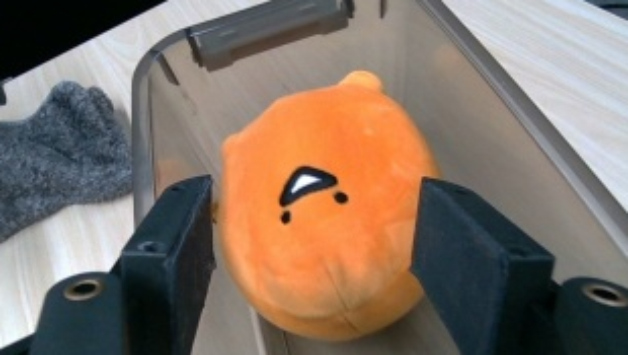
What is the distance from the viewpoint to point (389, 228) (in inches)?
7.53

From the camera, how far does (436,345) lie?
256mm

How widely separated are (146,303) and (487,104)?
0.567 ft

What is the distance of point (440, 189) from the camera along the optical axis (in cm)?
9.8

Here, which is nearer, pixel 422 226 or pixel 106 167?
pixel 422 226

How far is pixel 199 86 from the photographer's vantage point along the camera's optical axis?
0.858ft

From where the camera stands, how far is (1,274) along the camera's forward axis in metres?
0.32

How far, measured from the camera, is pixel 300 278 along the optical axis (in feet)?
0.61

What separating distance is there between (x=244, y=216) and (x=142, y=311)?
142 millimetres

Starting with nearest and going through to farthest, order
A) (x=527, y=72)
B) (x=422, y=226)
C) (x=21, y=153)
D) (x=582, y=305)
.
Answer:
(x=582, y=305) → (x=422, y=226) → (x=21, y=153) → (x=527, y=72)

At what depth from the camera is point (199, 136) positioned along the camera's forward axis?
0.27 metres

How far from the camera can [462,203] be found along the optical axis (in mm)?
91

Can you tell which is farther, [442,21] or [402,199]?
[442,21]

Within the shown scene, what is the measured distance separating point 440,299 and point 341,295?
0.311 feet

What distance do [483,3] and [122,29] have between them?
15.07 inches

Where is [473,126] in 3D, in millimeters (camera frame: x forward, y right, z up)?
(217, 75, 24)

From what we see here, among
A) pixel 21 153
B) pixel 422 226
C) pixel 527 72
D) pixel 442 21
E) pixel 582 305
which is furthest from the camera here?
pixel 527 72

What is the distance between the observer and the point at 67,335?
2.13 inches

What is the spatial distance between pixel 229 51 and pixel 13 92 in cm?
33.7

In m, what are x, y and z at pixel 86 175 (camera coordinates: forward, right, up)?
(0.330, -0.180, 0.001)

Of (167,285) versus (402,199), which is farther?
(402,199)

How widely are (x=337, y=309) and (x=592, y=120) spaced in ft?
0.84

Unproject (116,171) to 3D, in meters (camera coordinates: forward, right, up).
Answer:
(0.338, -0.158, 0.005)
